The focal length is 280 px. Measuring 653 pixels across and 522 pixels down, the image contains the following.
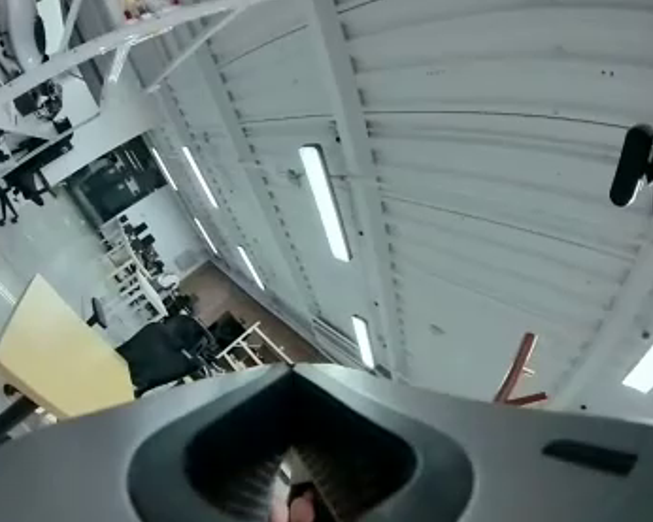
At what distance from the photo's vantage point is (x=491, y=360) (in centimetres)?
269.4

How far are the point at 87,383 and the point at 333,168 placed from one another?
7.485 feet

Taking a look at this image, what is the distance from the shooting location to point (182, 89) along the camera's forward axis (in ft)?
11.11

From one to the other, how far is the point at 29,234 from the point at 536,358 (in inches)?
277.98

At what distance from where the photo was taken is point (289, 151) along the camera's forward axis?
2863 mm

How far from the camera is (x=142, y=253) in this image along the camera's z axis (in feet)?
15.30

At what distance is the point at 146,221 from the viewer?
478.6 cm

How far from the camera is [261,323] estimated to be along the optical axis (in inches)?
218.18

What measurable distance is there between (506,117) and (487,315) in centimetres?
167.1

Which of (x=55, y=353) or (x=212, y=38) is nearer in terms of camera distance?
(x=55, y=353)

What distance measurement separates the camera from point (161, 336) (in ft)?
4.20

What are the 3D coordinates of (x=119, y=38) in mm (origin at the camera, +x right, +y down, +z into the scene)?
(-524, -574, 489)

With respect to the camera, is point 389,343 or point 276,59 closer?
point 276,59

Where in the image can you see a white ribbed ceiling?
[538, 34]

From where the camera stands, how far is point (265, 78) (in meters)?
2.32

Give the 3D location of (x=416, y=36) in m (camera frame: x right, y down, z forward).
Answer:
(0.537, -1.230, 1.296)

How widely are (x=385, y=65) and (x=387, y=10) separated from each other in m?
0.34
